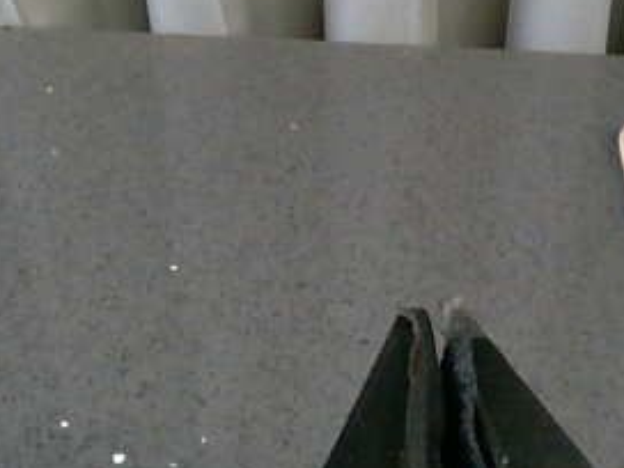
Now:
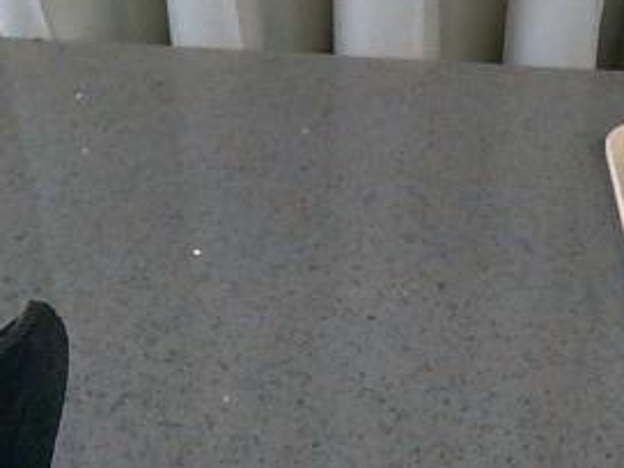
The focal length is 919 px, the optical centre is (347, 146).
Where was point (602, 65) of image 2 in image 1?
[612, 49]
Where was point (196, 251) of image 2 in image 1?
[173, 266]
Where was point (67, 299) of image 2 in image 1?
[30, 323]
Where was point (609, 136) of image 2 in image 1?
[622, 131]
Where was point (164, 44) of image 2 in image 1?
[142, 30]
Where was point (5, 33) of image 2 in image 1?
out of view
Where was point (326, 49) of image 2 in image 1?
[316, 31]
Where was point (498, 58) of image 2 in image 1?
[501, 42]
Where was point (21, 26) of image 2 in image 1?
out of view
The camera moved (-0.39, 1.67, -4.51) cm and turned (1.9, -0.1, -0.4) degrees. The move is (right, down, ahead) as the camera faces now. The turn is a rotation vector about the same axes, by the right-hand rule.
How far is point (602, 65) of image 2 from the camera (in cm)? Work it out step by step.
In image 1: (612, 49)
Lens distortion: small
With the camera's turn undone = (612, 49) rotated by (-1.9, 0.1, 0.4) degrees = (614, 82)
Disparity in y = 82 - 65 = 17 px
Pixels from centre = 82 - 146 = -64 px
Depth = (focal length * move down - pixels from centre * move ahead) / disparity = (919 * 1.67 - (-64) * (-4.51)) / 17 = (1534.73 - 288.64) / 17 = 1246.09 / 17 = 73.3 cm
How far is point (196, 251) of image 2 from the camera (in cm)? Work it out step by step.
In image 1: (173, 266)
Lens distortion: small
With the camera's turn undone = (173, 266) rotated by (-1.9, 0.1, 0.4) degrees = (173, 296)
Disparity in y = 296 - 251 = 45 px
Pixels from centre = 296 - 146 = 150 px
Depth = (focal length * move down - pixels from centre * move ahead) / disparity = (919 * 1.67 - 150 * (-4.51)) / 45 = (1534.73 - (-676.5)) / 45 = 2211.23 / 45 = 49.1 cm
